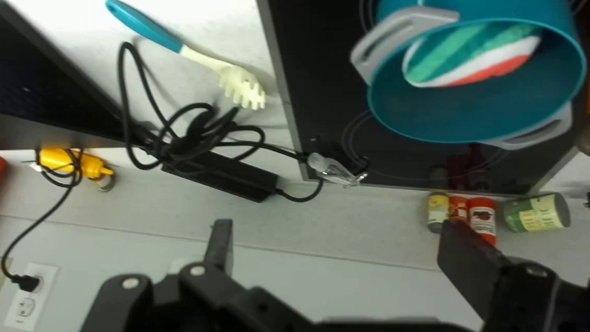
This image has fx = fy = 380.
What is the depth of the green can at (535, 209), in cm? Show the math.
Physical size: about 4.2 cm
Edge pixels: (534, 197), (538, 230)
Apparent size = sqrt((538 - 534)^2 + (230 - 197)^2) = 33 px
Depth = focal length * physical size / apparent size = 380 * 4.2 / 33 = 48.4 cm
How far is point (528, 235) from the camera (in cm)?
51.7
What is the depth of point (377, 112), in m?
0.264
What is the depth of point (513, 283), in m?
0.101
